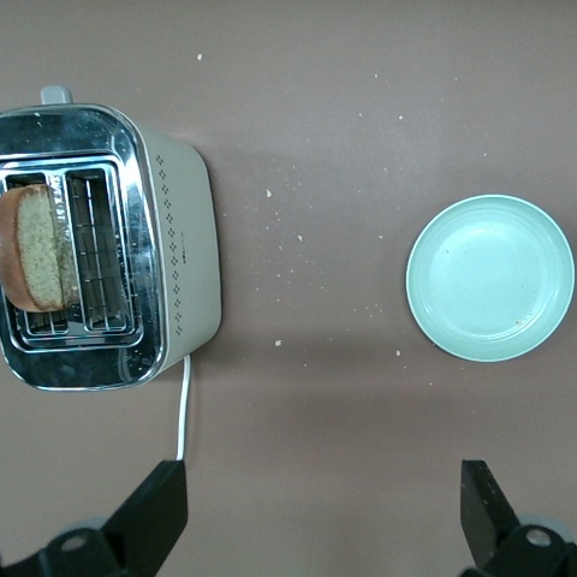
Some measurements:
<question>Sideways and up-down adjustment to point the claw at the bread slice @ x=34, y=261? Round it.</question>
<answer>left: 0.24 meters, up: 0.07 meters</answer>
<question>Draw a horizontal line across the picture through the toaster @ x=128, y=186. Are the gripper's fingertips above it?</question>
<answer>no</answer>
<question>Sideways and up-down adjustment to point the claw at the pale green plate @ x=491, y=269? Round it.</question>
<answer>right: 0.17 meters, up: 0.06 meters</answer>
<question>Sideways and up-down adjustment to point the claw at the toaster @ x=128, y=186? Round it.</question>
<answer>left: 0.18 meters, up: 0.13 meters</answer>
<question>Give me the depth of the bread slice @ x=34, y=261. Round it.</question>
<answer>about 0.36 meters</answer>
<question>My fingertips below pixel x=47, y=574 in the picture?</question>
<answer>no</answer>
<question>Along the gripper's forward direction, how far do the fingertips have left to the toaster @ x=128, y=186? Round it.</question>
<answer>about 0.24 meters</answer>
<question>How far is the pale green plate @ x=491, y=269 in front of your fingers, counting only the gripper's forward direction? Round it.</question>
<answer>about 0.41 meters</answer>
